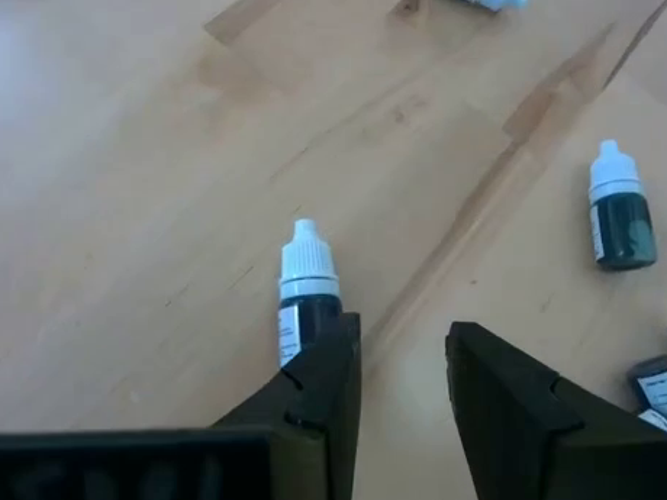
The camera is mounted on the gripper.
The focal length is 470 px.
The image puts the spot at 347,254 at a depth of 156 mm.
The depth of the small white-capped plastic dropper bottles near 619,210 is 155 mm.
The z-distance from the camera to the spot at 312,303 is 134 mm.
The range offset of the spot at 293,60 beyond the spot at 563,355 is 25 mm.
Looking through the camera, the spot at 429,61 is about 185 mm away.
In camera coordinates, the spot at 408,10 has a depth of 191 mm.
Between the small white-capped plastic dropper bottles near 619,210 and the spot at 347,254, the distance is 95 mm.
